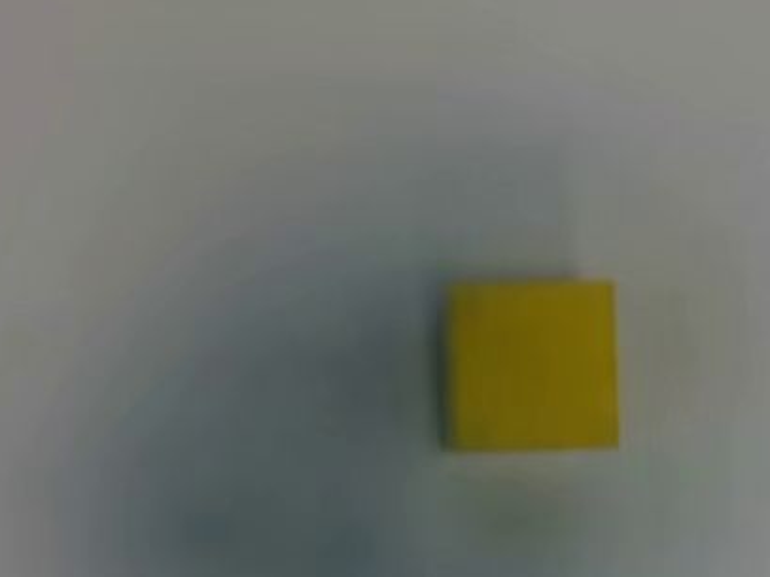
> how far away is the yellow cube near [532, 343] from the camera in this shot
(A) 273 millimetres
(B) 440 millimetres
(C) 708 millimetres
(A)
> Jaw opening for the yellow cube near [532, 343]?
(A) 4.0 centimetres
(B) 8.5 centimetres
(A)
